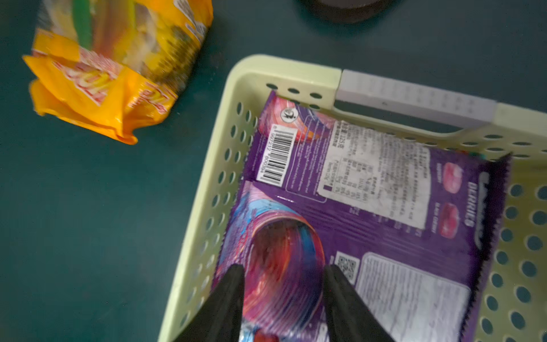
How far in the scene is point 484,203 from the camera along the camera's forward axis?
11.1 centimetres

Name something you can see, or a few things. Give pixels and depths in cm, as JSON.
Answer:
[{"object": "pale yellow-green basket", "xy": [207, 190], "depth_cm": 11.9}, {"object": "purple candy bag", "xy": [385, 207], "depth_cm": 11.1}]

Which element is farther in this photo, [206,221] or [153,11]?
[153,11]

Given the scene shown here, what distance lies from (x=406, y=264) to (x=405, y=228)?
0.060 feet

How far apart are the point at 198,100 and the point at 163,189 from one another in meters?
0.099

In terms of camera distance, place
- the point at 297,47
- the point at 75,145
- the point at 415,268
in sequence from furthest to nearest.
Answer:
the point at 75,145
the point at 297,47
the point at 415,268

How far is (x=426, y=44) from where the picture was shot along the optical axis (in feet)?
0.614

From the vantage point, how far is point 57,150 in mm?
231

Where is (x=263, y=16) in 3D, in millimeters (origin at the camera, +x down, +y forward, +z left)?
(-155, 211, 18)

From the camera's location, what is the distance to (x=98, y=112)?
171mm

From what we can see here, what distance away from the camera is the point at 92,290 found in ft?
0.696

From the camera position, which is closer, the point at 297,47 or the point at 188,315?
the point at 188,315

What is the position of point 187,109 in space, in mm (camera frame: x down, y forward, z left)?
(-59, 214, 102)

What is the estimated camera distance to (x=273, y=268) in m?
0.114

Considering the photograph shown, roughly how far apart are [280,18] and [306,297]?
242 millimetres

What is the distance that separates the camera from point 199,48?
198 millimetres

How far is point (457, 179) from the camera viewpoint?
112 millimetres

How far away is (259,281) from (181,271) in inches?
1.86
